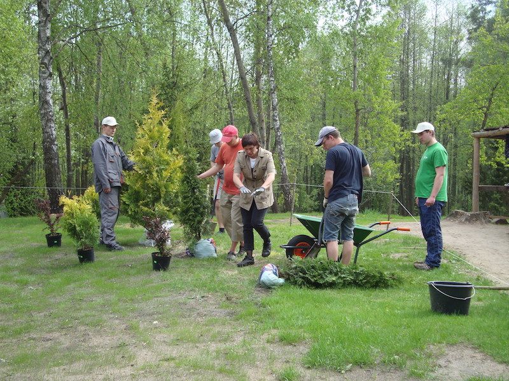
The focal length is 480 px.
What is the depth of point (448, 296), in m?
3.92
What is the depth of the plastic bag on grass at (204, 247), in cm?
677.7
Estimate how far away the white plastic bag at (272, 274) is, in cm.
500.0
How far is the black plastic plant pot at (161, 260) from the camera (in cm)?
595.7
